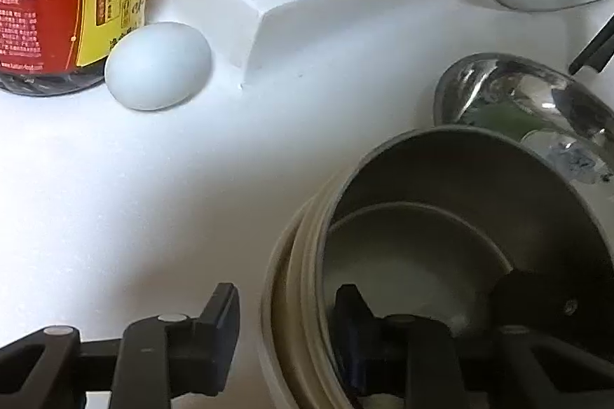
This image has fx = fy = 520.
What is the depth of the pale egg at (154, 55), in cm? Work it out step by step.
True span: about 4.4 cm
Endpoints: (144, 26), (172, 106)
Apparent span = sqrt((172 - 144)^2 + (106 - 26)^2) = 85 px
Depth = focal length * true span / apparent span = 520 * 4.4 / 85 = 26.9 cm
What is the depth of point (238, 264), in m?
0.23
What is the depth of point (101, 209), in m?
0.23
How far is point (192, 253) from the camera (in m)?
0.23
